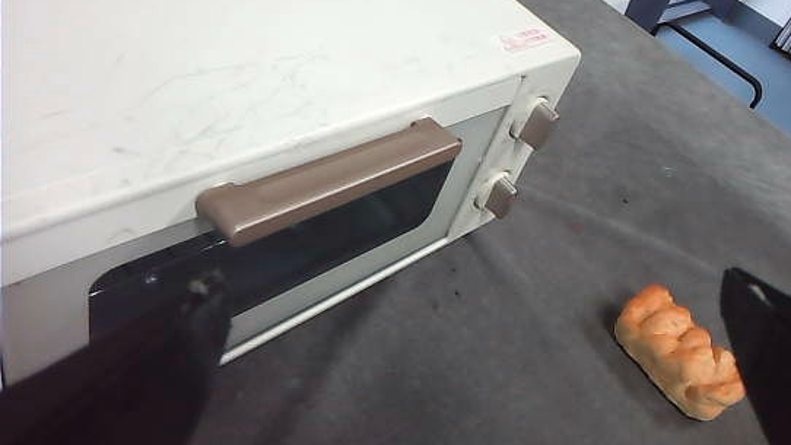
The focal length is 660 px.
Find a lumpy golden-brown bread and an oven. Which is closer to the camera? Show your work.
Lumpy golden-brown bread: at (677, 350), depth ~ 49.9 cm
Oven: at (264, 60), depth ~ 33.4 cm
Depths: 33.4 < 49.9
Answer: oven
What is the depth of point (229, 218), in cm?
27.0
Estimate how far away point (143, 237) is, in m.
0.272
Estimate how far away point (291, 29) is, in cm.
36.2
